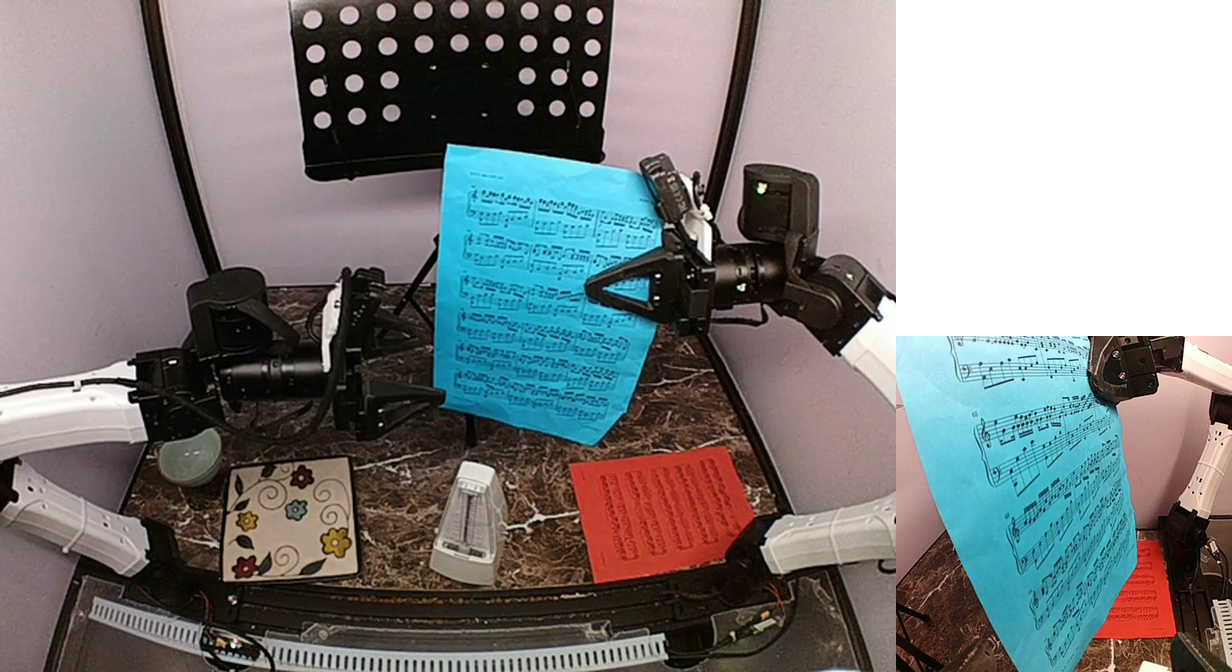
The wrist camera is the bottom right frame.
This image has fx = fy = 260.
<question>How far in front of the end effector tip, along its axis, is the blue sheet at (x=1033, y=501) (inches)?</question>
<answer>Approx. 1.7 in</answer>
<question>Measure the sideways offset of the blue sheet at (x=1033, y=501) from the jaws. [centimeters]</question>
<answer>Left: 2.3 cm</answer>
